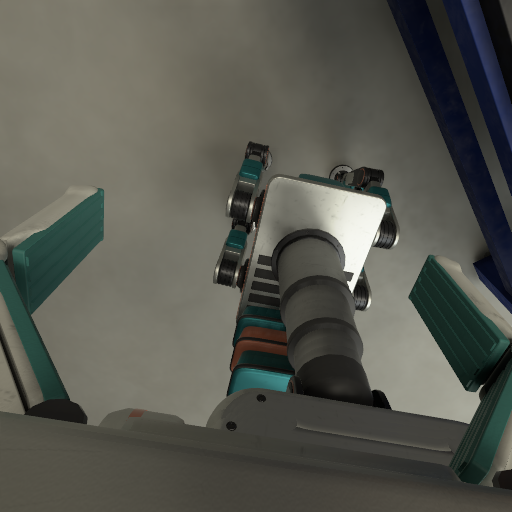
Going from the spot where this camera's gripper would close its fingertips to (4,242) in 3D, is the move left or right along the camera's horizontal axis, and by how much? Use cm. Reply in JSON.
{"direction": "left", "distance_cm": 8.0}

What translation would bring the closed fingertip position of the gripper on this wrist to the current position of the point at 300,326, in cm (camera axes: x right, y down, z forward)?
(7.7, 13.4, 52.6)

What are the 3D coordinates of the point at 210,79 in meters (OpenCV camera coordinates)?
(-0.157, -0.611, 1.315)

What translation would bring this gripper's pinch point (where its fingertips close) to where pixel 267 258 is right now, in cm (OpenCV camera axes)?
(2.6, 1.1, 83.7)

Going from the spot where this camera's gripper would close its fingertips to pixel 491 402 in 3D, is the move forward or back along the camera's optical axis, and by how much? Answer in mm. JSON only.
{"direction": "back", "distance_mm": 74}

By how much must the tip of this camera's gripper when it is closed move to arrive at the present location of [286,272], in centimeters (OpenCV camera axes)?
(6.6, 4.3, 70.6)

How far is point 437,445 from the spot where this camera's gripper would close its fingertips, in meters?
0.436

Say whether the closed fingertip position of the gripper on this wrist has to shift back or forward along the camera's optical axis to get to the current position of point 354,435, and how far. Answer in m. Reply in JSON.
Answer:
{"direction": "forward", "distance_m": 0.282}

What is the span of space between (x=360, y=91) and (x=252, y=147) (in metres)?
0.484

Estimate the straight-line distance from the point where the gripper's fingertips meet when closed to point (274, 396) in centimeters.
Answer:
35.7

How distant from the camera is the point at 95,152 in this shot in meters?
1.445

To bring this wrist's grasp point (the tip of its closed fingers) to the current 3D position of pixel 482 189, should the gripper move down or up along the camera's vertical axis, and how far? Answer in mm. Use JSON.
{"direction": "up", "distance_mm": 201}

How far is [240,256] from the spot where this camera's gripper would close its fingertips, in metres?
0.981

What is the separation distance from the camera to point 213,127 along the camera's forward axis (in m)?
1.391

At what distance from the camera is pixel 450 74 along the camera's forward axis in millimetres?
1022

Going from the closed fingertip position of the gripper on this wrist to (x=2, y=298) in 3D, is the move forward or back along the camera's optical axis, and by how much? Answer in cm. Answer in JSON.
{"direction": "back", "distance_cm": 8.1}

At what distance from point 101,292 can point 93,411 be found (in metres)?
0.840

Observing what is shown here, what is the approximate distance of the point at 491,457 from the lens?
0.080 meters

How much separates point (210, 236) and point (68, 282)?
70.5 cm

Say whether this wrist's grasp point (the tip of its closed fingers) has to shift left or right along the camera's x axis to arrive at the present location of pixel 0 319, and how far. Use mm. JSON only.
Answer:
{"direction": "left", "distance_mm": 62}
